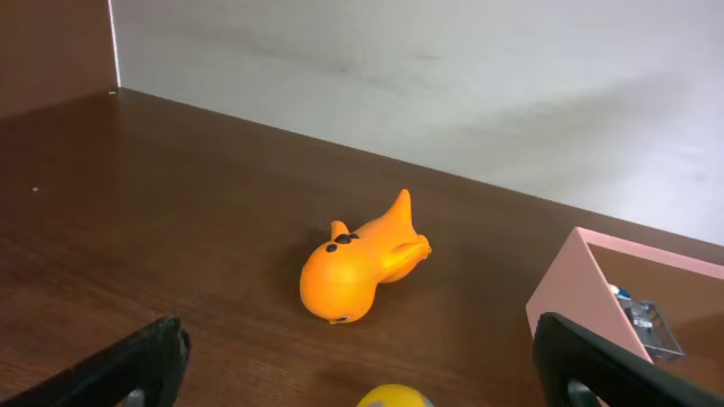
(1) Tell me whether the jaws would still fall short of the orange toy once pushed 4 inches along their axis.
Solution: yep
(2) For this frame, decide whether the end effector is aligned with the orange toy to within 2 inches.
Solution: nope
